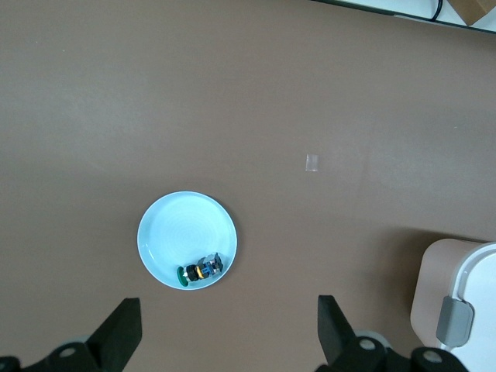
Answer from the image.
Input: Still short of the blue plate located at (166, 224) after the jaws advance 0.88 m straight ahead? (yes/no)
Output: no
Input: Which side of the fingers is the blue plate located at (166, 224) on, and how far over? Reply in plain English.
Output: Estimate: 0.148 m left.
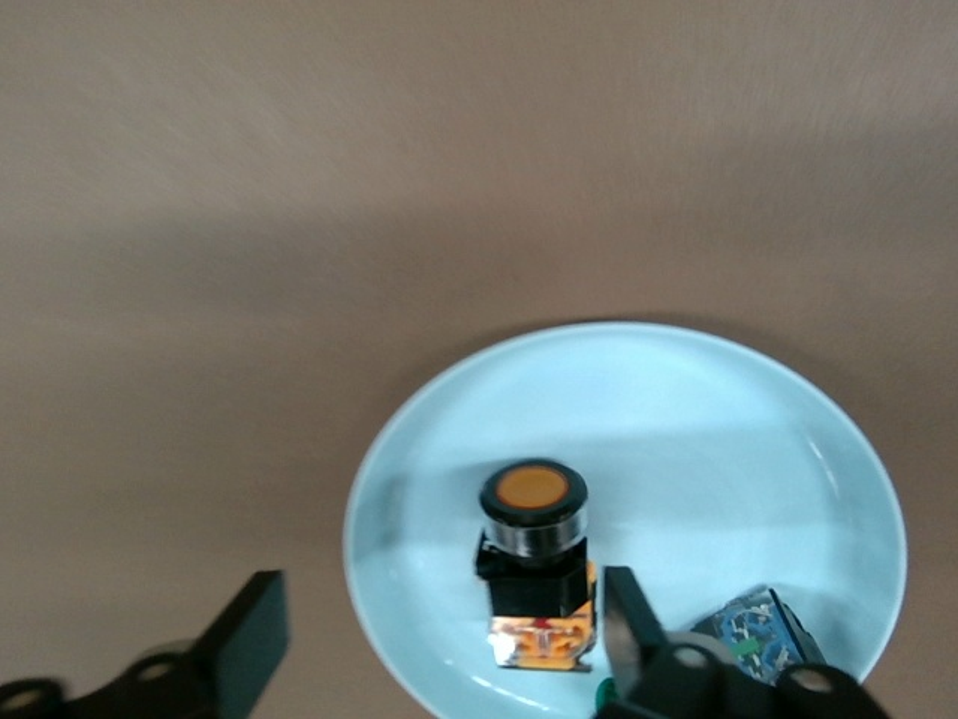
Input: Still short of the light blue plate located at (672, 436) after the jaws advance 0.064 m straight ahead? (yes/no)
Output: no
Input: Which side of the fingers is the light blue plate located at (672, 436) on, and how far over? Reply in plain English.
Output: Estimate: 0.073 m right.
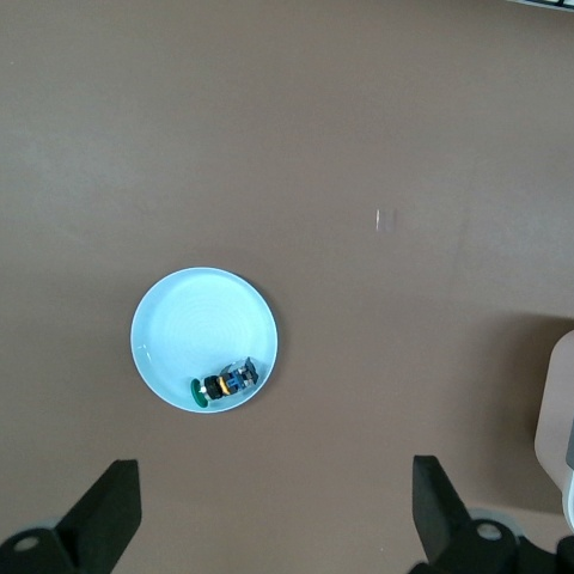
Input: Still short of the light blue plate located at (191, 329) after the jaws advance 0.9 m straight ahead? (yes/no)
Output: no
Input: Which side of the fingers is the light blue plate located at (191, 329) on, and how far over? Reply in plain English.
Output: Estimate: 0.139 m left.
